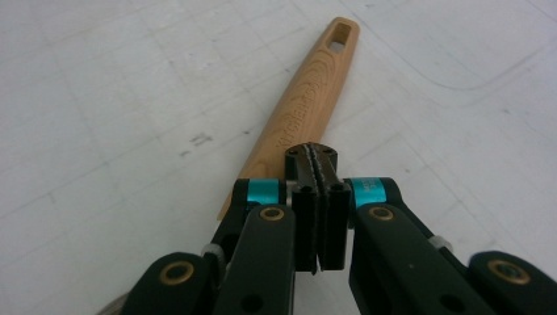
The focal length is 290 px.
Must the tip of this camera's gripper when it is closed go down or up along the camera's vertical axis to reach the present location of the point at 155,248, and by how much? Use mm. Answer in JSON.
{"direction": "down", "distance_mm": 29}

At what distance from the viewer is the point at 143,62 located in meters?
0.143

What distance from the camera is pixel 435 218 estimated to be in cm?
11.8

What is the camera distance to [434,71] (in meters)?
0.147

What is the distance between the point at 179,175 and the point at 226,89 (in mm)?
47

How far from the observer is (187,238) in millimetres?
112

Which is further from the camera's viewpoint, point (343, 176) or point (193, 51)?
point (193, 51)

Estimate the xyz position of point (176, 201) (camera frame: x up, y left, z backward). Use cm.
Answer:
(-1.8, 4.2, -11.7)

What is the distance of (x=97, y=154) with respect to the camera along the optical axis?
0.123 m

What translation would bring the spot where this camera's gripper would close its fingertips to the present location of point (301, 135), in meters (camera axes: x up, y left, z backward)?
(0.014, 0.001, 0.013)

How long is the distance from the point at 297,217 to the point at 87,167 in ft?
0.324

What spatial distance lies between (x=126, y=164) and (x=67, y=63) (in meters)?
0.067

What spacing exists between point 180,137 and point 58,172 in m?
0.052

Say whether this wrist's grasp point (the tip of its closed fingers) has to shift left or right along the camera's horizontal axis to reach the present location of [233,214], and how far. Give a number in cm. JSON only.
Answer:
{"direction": "left", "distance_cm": 2.1}

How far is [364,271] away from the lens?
66mm

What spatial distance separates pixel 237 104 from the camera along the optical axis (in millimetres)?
136

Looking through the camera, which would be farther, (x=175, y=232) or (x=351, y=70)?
(x=351, y=70)

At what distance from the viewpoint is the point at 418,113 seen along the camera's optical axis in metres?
0.137

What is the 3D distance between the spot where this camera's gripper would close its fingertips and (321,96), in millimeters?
31

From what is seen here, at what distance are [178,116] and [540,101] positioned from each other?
0.178 meters

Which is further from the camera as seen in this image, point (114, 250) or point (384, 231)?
point (114, 250)

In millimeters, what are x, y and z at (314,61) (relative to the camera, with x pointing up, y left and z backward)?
(44, -17, -130)

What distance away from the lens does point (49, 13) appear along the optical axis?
15.3cm

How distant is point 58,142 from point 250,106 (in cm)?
8.6

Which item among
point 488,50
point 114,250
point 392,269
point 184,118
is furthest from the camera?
point 488,50

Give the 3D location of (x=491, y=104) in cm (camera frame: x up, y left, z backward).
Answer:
(2.6, -10.6, -14.0)

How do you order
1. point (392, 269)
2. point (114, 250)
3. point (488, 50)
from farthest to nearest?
1. point (488, 50)
2. point (114, 250)
3. point (392, 269)
